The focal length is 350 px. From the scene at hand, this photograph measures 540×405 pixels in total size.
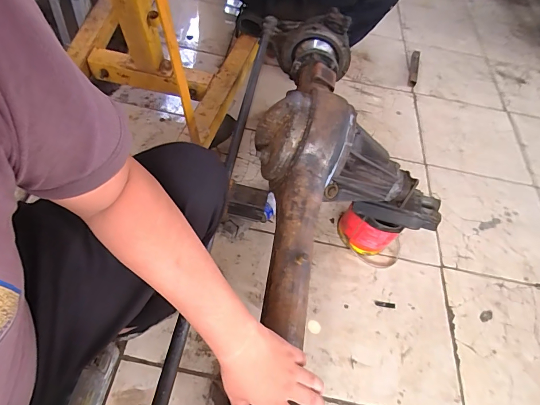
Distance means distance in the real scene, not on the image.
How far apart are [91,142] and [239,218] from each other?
66.8 centimetres

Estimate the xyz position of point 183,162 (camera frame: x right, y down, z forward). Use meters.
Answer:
(-0.121, -0.056, 0.488)

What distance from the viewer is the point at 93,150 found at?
0.274 m

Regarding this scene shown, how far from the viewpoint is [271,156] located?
75.2 centimetres

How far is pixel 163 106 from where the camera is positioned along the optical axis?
1.185m

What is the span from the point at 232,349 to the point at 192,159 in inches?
10.01

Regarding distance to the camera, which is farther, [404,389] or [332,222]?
[332,222]

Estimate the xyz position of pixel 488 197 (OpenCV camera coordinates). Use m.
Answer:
(0.682, -0.017, 1.157)

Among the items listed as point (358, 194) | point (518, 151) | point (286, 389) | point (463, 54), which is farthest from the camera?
point (463, 54)

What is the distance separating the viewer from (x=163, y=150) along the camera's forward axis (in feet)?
1.595

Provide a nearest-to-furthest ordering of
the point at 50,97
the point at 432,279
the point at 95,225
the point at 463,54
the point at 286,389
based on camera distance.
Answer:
the point at 50,97, the point at 95,225, the point at 286,389, the point at 432,279, the point at 463,54

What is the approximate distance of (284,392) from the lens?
45.1cm

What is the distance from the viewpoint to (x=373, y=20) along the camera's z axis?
111.0cm

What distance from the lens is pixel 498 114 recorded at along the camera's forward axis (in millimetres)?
1368

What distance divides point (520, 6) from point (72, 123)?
76.40 inches

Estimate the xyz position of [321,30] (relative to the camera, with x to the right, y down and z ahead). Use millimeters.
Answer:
(128, -433, 897)

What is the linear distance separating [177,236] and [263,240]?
61.6cm

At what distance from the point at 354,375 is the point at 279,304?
400 mm

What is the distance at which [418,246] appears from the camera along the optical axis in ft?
3.455

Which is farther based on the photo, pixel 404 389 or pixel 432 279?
pixel 432 279

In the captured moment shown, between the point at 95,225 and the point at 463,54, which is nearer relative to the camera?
the point at 95,225

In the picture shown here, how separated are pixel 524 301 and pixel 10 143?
1.196 metres

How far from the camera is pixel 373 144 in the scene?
788mm
